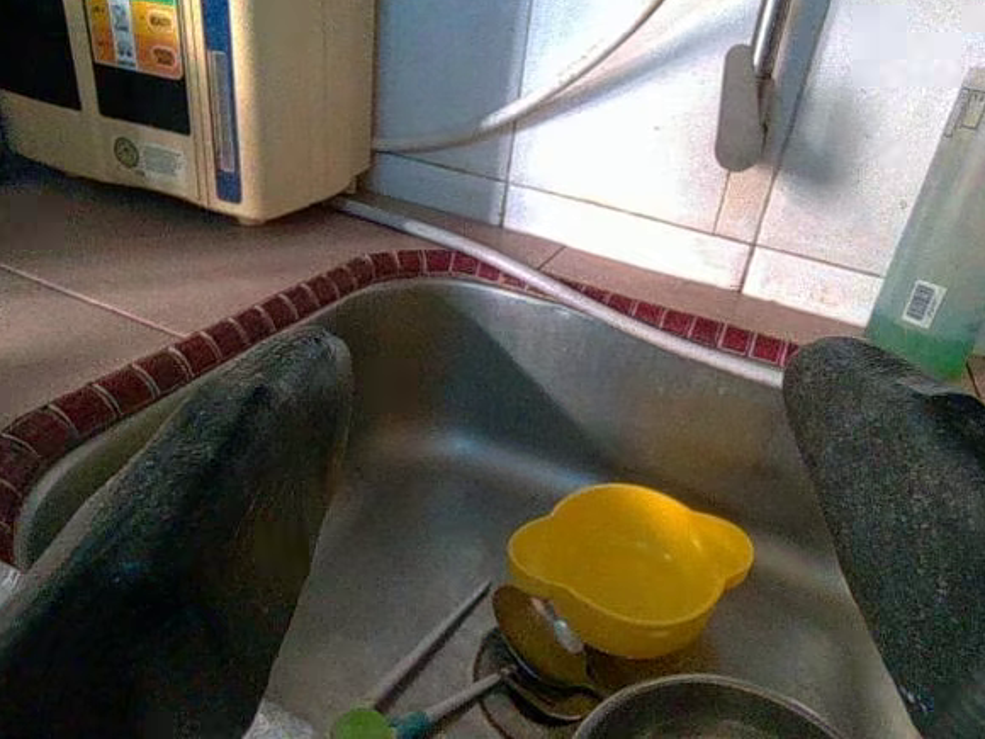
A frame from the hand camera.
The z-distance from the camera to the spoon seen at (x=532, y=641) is 378 mm.
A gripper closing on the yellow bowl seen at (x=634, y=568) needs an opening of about 107 mm.
